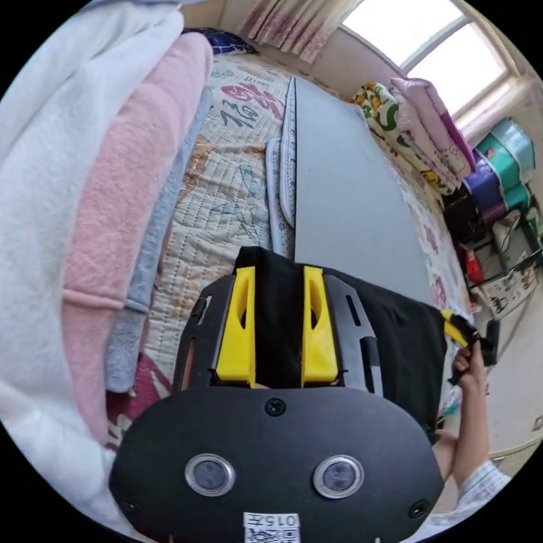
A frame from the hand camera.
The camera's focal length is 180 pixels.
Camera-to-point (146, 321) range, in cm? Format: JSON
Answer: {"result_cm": 17.2}
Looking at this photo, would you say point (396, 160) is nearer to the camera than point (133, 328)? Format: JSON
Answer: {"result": false}
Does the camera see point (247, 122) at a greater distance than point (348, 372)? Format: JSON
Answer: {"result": true}
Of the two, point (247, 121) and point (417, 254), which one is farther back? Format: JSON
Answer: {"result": "point (417, 254)"}
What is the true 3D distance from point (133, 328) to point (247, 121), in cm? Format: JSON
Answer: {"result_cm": 48.5}
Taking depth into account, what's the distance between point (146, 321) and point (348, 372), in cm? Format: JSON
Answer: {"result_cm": 20.4}
